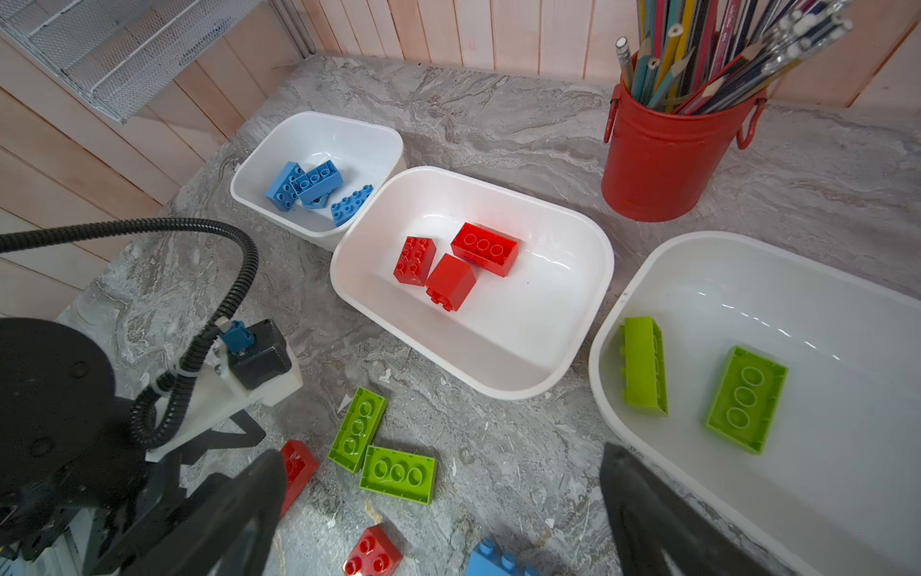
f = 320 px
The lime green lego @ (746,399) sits 23 centimeters from the camera.
